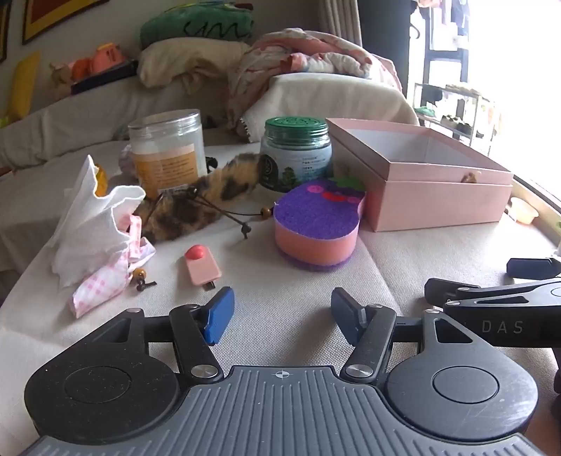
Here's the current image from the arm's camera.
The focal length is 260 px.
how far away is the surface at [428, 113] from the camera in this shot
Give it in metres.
Maybe 2.203 m.

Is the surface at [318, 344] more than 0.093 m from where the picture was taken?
yes

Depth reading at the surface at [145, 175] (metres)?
Looks like 0.221 m.

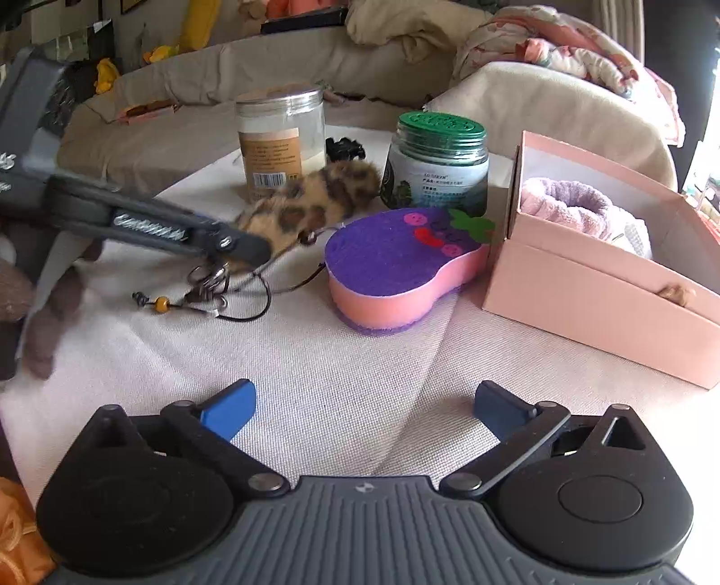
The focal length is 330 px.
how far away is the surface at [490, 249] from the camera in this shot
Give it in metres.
Maybe 0.195 m.

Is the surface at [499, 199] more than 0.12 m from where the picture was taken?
yes

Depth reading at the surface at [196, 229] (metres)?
Looks like 0.158 m.

